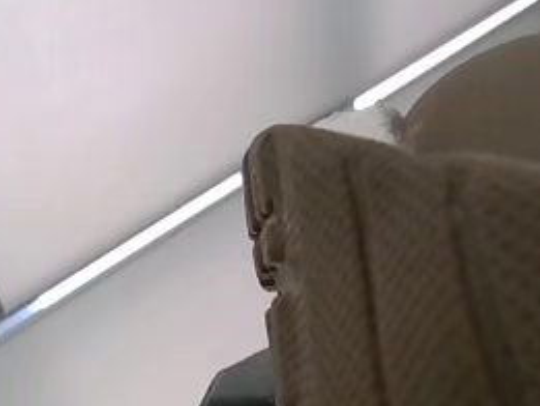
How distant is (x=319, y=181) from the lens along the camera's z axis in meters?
0.064

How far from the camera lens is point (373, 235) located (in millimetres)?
61

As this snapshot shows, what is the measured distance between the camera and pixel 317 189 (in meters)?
0.064

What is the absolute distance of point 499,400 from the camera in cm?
5.3

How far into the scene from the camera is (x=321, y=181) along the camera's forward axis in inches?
2.51

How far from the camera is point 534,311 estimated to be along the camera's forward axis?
5.4 cm

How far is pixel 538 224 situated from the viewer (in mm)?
56
